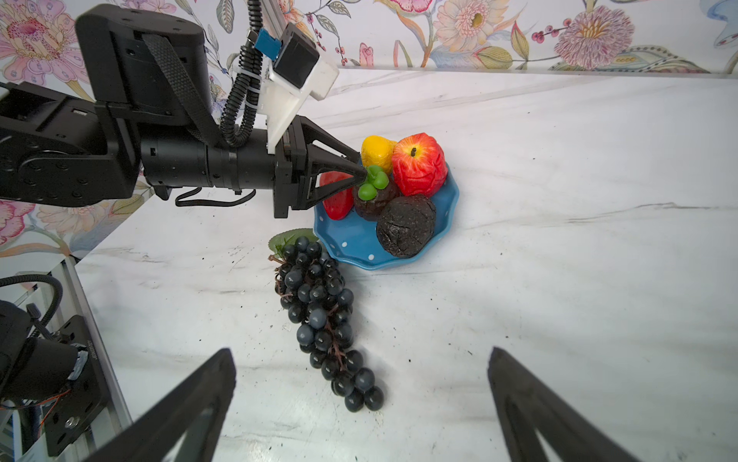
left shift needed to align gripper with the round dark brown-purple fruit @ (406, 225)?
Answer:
No
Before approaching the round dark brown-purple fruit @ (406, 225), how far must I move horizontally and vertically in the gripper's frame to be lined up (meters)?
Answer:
right by 0.045 and down by 0.034
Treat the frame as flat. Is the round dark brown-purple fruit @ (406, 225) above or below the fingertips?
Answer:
Above
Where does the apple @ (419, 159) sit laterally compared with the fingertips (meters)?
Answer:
right by 0.065
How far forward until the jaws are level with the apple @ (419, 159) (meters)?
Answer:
0.235
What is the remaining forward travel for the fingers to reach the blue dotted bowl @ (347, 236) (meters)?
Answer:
0.242
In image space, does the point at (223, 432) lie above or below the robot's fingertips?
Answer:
Below
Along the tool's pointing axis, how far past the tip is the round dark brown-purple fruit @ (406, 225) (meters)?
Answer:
0.174
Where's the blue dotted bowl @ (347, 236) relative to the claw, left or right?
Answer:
left
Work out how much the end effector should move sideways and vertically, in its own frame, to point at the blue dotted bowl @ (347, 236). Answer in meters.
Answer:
left by 0.021 and down by 0.085
